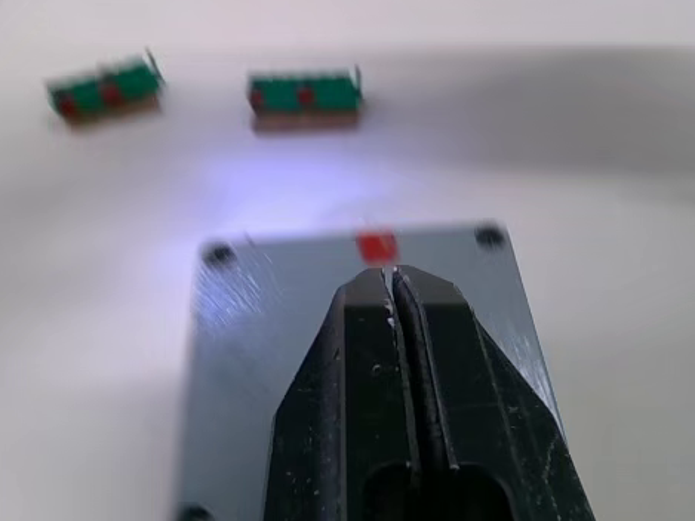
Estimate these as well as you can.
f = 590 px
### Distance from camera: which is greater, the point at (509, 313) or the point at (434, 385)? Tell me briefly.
My answer is the point at (509, 313).

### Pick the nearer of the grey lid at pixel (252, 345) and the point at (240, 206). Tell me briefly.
Closer: the grey lid at pixel (252, 345)

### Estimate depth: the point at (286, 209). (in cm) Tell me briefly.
It's about 22.6 centimeters away.

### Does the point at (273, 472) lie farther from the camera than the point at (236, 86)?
nope

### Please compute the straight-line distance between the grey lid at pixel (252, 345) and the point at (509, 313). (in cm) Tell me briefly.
~5.6 centimeters

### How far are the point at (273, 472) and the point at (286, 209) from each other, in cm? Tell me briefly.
Close to 17.3 centimeters.

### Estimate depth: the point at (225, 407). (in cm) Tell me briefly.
Roughly 11.7 centimeters.

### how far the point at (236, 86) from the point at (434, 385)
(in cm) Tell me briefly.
I get 23.4 centimeters.

